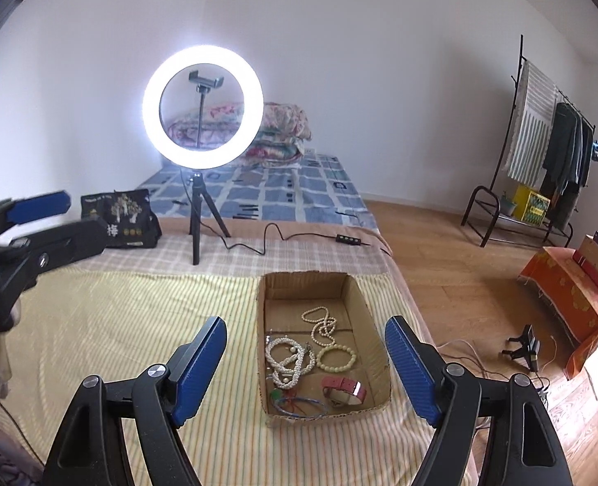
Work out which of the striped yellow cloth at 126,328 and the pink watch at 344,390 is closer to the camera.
The pink watch, by the look of it.
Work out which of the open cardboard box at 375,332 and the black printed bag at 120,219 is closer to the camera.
The open cardboard box, by the look of it.
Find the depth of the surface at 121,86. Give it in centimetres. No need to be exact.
Close to 66 cm.
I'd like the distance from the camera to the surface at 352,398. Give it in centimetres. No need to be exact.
It's roughly 27 cm from the lens.
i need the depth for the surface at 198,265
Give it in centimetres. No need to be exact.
About 54 cm.
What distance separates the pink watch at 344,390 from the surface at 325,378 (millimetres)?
32 mm or so.
